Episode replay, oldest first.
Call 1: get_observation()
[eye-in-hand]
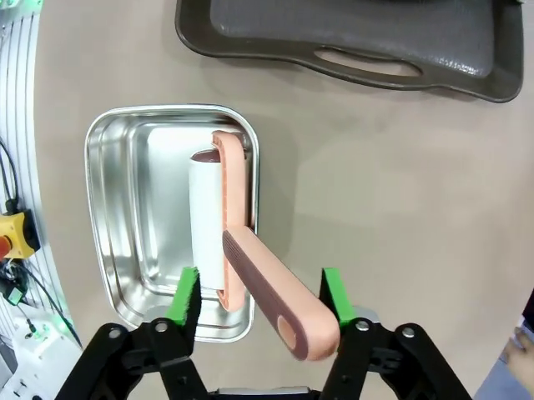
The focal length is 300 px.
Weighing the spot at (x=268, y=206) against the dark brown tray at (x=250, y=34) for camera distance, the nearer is the dark brown tray at (x=250, y=34).
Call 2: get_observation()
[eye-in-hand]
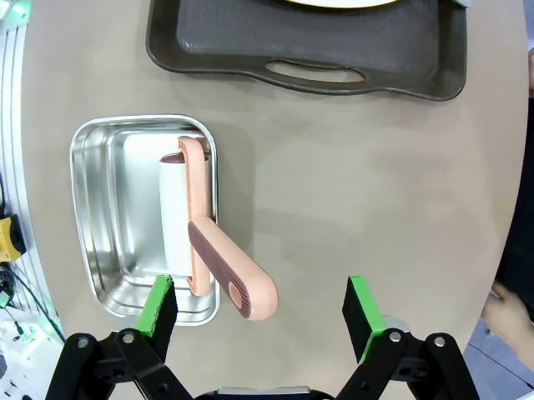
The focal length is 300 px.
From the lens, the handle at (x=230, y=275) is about one hundred fifty-five millimetres away.
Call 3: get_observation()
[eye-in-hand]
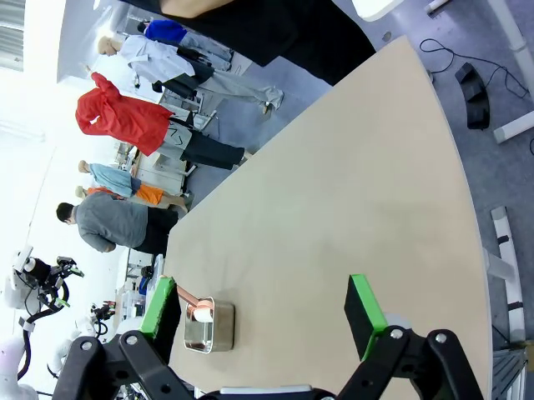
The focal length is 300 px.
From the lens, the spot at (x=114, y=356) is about ninety millimetres away.
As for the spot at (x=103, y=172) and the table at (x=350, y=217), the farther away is the spot at (x=103, y=172).
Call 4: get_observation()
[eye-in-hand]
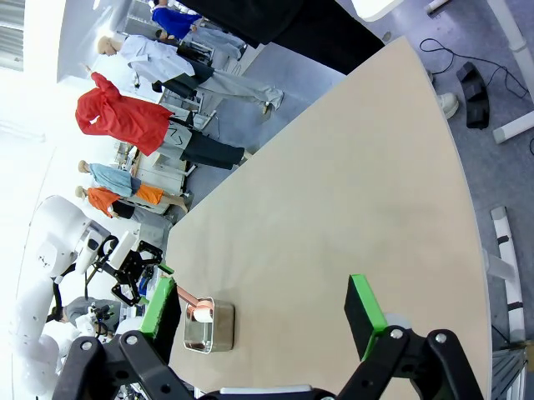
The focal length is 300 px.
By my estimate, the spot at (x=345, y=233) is four hundred twenty-eight millimetres from the camera.
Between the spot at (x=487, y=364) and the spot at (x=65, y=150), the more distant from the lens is the spot at (x=65, y=150).
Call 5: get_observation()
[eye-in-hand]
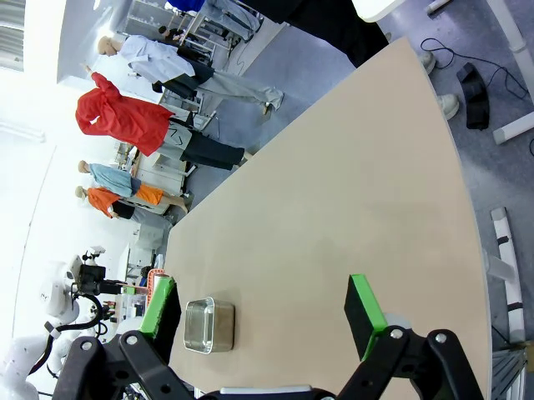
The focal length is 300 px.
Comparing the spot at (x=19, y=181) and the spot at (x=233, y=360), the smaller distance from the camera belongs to the spot at (x=233, y=360).
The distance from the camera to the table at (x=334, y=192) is four hundred seventy-four millimetres.
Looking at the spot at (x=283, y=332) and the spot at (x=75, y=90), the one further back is the spot at (x=75, y=90).
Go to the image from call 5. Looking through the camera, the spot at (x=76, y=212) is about three thousand nine hundred eighty-two millimetres away.
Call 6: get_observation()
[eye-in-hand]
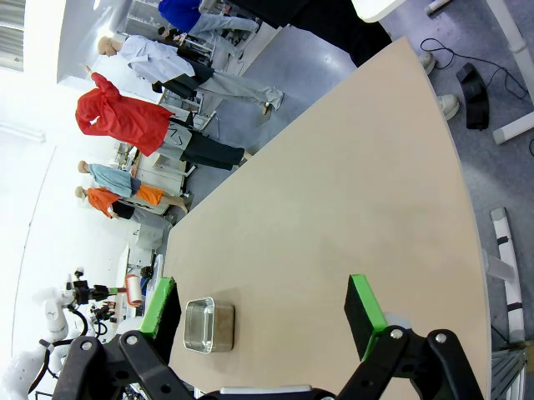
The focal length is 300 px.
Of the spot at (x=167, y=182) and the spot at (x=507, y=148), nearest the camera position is the spot at (x=507, y=148).
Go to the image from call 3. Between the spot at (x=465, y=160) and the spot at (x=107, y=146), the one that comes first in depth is the spot at (x=465, y=160).
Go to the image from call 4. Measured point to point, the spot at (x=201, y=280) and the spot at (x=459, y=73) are one thousand three hundred sixty-three millimetres apart.
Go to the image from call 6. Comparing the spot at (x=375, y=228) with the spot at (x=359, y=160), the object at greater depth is the spot at (x=359, y=160).
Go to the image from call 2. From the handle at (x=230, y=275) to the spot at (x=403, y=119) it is two hundred nineteen millimetres.
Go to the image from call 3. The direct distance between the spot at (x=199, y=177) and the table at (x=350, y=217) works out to four thousand sixty-seven millimetres.
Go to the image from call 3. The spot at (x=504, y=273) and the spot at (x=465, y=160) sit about five hundred thirty-one millimetres from each other.
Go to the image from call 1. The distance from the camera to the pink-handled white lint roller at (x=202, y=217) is two hundred eleven millimetres.
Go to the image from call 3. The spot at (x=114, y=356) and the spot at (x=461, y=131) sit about one thousand four hundred nine millimetres from each other.
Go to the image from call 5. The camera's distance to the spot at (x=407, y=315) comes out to three hundred eight millimetres.
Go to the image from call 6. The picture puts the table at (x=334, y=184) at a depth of four hundred seventy-eight millimetres.
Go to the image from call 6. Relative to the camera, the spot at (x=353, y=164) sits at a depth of four hundred fifty-four millimetres.
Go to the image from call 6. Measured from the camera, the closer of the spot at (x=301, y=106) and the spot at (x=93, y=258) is the spot at (x=301, y=106).
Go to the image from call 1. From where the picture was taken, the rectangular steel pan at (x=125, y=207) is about two hundred forty-eight millimetres away.
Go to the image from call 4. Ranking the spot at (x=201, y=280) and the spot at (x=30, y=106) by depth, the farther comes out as the spot at (x=30, y=106).
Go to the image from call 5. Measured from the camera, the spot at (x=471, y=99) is one thousand thirty-one millimetres away.
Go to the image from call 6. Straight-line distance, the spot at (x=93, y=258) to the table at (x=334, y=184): four thousand six hundred twenty-six millimetres.
